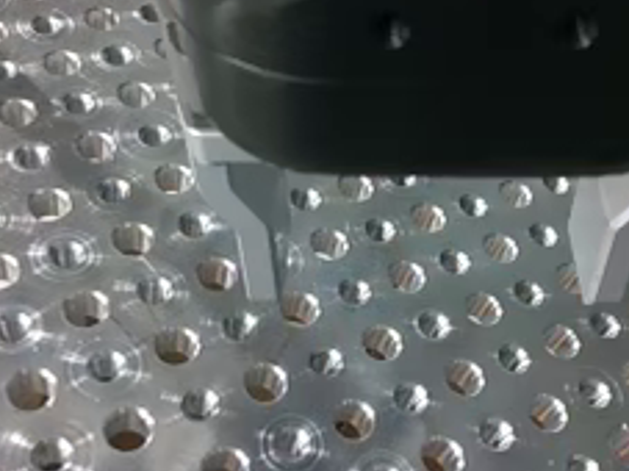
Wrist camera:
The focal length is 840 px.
1. What's the distance to point 430,447 from the camera position in centimetres?
That's 17.7 centimeters.
2. What's the distance to point 561,450 from the camera position in centimetres?
That's 18.1 centimeters.
3. What's the distance to point 153,37 from the camera position in centimetres?
That's 23.0 centimeters.
4. What's the distance to point 128,4 from the camera position in centimetres?
That's 23.6 centimeters.
5. What's the distance to point 78,356 from the camera position in centimetres?
That's 17.3 centimeters.
6. What's the distance to point 73,101 from the camera position in centimetres?
That's 21.3 centimeters.
